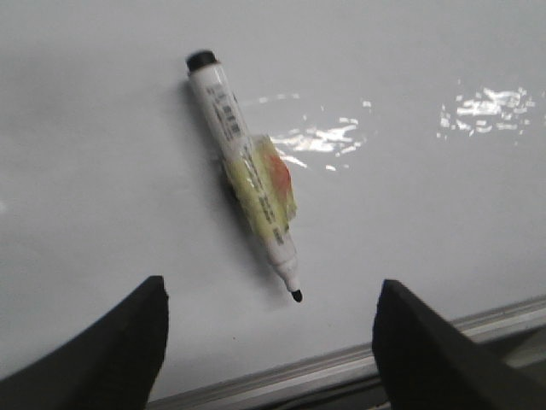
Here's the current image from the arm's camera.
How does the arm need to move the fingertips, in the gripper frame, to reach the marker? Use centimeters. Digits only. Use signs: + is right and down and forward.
-0.5, -0.9, 8.8
